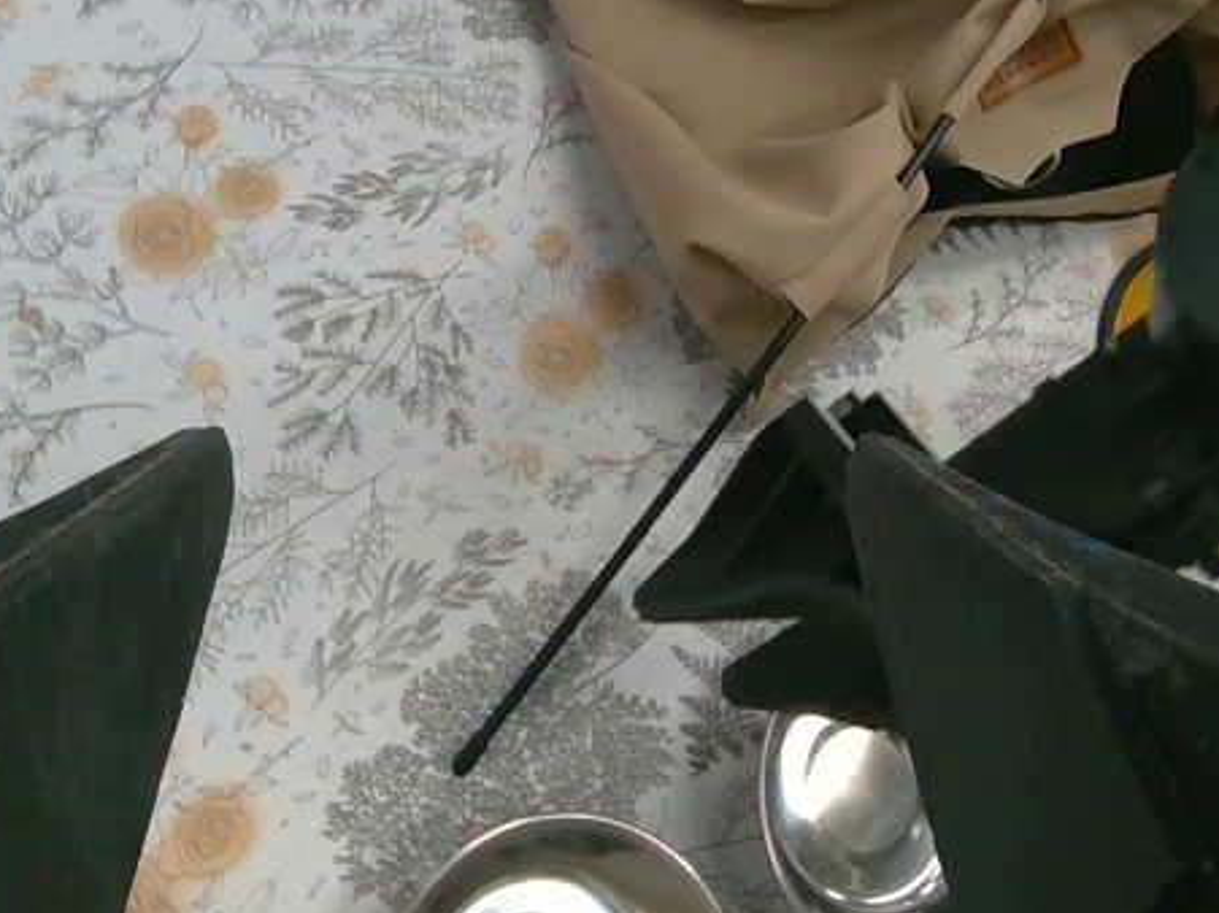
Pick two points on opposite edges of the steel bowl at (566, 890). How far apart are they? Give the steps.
Actual size: about 10.4 cm
Opposite edges: (425, 891), (706, 891)
Size in the image = 706 - 425 = 281 px
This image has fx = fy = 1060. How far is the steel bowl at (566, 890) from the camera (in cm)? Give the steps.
Depth = focal length * actual size / size in the image = 1060 * 10.4 / 281 = 39.2 cm
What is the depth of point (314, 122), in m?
0.499
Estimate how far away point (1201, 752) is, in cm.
7.1
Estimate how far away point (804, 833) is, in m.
0.445
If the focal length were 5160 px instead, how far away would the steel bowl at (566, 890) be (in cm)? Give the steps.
Depth = focal length * actual size / size in the image = 5160 * 10.4 / 281 = 191.0 cm
